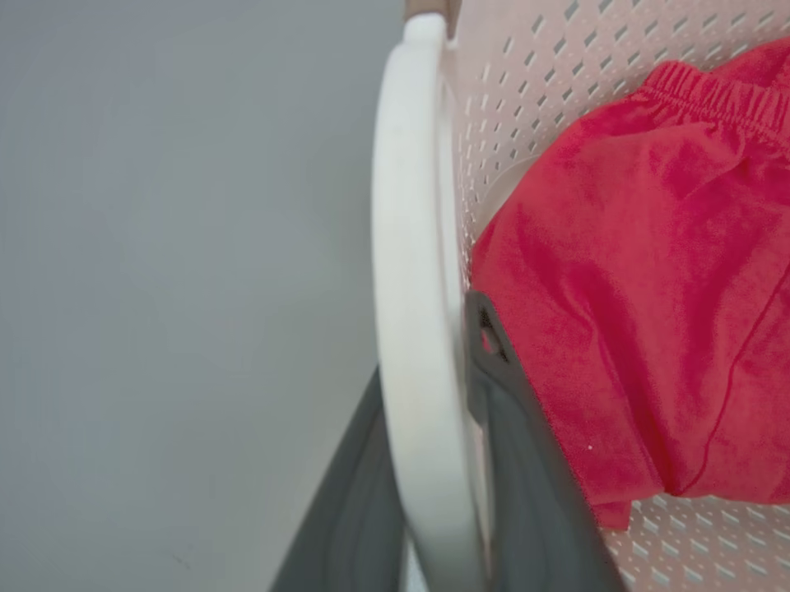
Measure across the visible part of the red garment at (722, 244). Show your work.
Physical span ~ 15.9 cm
Opposite edges: (700, 72), (755, 501)
Span in the image = sqrt((755 - 700)**2 + (501 - 72)**2) = 433 px
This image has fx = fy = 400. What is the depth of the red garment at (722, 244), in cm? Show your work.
Depth = focal length * physical span / span in the image = 400 * 15.9 / 433 = 14.7 cm
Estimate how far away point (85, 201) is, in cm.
21.5
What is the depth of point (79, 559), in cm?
19.5
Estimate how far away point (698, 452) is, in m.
0.15
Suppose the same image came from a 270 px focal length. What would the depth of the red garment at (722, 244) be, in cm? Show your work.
Depth = focal length * physical span / span in the image = 270 * 15.9 / 433 = 9.9 cm
